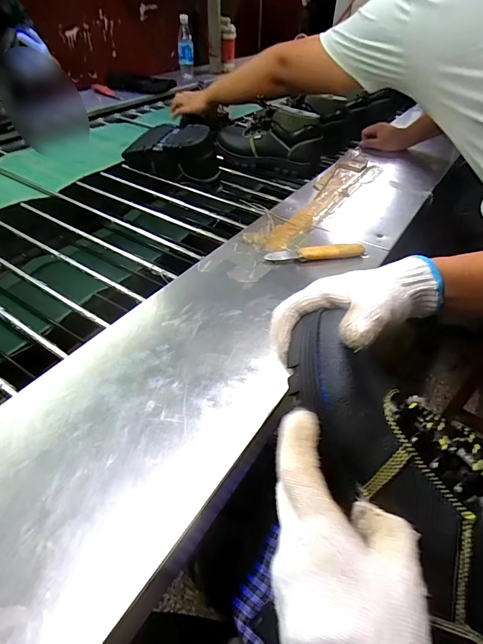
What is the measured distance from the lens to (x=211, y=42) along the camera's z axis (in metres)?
1.533

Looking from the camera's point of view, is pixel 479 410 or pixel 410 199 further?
pixel 479 410

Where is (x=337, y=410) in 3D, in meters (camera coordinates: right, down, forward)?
(0.072, 0.066, 0.277)

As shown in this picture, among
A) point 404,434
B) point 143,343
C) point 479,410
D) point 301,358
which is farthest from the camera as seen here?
point 479,410

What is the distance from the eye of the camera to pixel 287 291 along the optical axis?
1.739 ft

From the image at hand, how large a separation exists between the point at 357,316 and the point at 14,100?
1.531 meters

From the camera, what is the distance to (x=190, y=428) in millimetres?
368

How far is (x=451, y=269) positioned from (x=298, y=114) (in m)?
0.648

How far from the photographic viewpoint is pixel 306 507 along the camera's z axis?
0.222 m

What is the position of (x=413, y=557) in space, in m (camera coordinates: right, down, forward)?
(0.105, 0.144, 0.226)

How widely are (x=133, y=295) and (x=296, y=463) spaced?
1.362 ft

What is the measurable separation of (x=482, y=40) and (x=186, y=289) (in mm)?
576

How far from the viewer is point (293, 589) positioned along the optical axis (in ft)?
0.708

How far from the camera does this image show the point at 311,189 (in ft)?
2.552

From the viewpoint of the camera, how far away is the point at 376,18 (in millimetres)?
625

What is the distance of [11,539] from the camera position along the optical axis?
0.294m

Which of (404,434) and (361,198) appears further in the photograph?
(361,198)

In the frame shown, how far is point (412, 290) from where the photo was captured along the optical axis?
337 millimetres

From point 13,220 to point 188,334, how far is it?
0.812m

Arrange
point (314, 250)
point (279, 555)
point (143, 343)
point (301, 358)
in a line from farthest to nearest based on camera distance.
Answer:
point (314, 250) → point (143, 343) → point (301, 358) → point (279, 555)

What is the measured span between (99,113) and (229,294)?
3.421 ft

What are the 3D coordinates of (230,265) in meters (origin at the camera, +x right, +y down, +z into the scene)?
(-0.017, -0.087, 0.574)

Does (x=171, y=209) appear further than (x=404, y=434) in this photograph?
Yes
